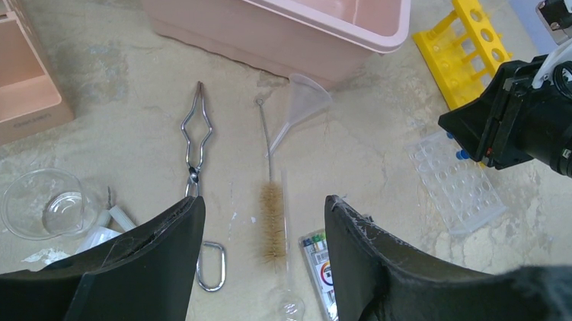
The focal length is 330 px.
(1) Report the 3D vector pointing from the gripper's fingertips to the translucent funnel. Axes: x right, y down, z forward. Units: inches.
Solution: (1.8, -3.5, 11.1)
